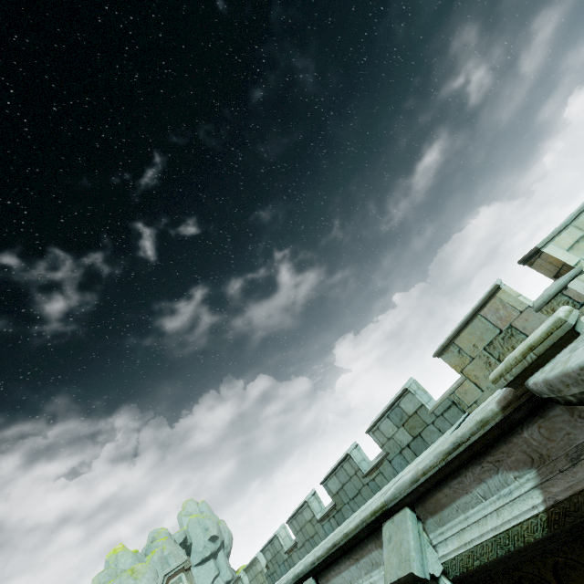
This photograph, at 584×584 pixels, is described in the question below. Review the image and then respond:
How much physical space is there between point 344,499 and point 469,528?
25.7 ft

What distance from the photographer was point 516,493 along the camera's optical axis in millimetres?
3398

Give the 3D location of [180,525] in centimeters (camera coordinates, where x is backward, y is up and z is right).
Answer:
(-4347, -3471, -1664)

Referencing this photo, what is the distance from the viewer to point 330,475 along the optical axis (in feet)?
35.2

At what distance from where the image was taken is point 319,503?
1202 centimetres

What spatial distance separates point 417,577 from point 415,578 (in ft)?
0.13

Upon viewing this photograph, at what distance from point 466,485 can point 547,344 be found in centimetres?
225

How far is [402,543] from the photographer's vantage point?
414 cm

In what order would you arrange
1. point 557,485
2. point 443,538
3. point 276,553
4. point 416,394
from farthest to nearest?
point 276,553 > point 416,394 > point 443,538 > point 557,485

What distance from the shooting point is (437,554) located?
4.06 meters

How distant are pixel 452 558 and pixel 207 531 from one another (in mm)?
49282

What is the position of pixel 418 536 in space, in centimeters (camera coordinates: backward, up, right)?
(-409, -342, 177)

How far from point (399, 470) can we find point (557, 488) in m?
6.45

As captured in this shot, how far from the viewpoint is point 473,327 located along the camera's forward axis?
270 inches

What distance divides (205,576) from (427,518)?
49040mm

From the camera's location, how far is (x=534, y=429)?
10.7ft

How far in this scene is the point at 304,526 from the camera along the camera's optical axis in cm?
1216

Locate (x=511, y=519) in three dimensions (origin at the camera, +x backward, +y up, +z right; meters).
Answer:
(-3.34, -2.60, 2.51)

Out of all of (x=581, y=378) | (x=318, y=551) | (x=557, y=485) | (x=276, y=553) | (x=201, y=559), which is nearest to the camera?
(x=581, y=378)

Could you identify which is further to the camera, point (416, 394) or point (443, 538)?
point (416, 394)

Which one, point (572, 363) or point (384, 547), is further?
point (384, 547)

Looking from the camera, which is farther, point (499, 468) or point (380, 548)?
point (380, 548)

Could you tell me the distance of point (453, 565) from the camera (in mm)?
3842
